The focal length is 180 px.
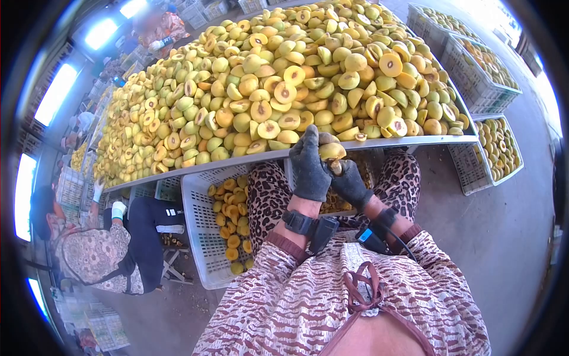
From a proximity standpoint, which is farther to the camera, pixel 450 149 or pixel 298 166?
pixel 450 149

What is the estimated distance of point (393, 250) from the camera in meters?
0.306

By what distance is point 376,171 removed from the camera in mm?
655

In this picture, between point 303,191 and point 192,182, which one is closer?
point 303,191

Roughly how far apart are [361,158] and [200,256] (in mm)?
820

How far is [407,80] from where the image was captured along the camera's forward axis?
35.0 cm

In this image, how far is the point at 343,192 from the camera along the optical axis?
0.363 m

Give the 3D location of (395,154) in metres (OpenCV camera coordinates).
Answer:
(0.326, -0.092, 0.493)

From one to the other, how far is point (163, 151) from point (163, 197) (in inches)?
17.37

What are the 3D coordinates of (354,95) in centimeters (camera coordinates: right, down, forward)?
(17.1, -23.3, 42.1)

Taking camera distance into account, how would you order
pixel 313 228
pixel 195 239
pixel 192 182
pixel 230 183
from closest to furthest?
pixel 313 228, pixel 195 239, pixel 192 182, pixel 230 183

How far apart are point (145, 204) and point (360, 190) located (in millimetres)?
810

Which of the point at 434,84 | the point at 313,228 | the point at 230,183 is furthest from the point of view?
the point at 230,183

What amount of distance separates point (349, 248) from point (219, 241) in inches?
28.46

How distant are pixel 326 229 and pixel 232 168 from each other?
0.669 meters

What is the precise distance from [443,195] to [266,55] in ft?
3.344

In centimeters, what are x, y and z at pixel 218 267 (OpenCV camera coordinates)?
(-33.1, 38.5, 73.2)

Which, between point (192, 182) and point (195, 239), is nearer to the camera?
point (195, 239)

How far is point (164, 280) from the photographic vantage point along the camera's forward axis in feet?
2.853

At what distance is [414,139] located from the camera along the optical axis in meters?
0.400

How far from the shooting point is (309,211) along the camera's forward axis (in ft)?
1.079

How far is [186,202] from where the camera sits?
0.707m

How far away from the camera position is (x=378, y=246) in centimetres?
33.2
